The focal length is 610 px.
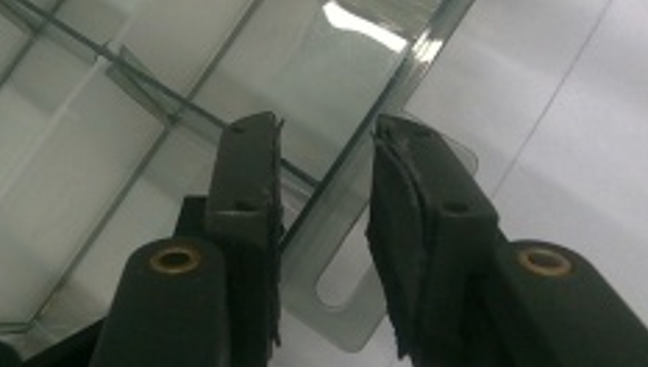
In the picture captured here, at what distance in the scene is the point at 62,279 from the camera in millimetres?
144

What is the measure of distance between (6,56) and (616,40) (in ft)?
0.50

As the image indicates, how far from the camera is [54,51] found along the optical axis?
0.16 m

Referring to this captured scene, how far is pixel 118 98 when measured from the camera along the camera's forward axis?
12.1 cm

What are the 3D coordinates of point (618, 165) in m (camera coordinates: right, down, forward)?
(0.066, -0.004, 0.141)

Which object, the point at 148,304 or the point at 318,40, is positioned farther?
the point at 318,40

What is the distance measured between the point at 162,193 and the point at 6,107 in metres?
0.05

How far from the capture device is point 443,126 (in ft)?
0.48

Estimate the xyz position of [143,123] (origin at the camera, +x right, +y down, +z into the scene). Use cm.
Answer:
(-4.2, -1.4, 13.7)

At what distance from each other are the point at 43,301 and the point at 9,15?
0.236 feet

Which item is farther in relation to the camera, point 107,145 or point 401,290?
point 107,145

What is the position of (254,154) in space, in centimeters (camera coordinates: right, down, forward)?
(-1.0, -0.4, 8.7)

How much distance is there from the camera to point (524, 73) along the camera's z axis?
14.7 cm

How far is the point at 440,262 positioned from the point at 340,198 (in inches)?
0.95

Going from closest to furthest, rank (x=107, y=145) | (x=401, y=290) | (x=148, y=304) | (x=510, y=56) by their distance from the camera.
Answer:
1. (x=148, y=304)
2. (x=401, y=290)
3. (x=107, y=145)
4. (x=510, y=56)

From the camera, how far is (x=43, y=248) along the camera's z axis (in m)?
0.13

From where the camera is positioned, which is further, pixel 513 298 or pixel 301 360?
pixel 301 360

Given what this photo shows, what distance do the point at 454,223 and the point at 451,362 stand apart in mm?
20

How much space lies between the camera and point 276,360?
138mm

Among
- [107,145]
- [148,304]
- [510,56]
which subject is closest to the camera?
[148,304]

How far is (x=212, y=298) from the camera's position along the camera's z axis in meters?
0.06

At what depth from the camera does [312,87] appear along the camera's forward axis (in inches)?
5.86
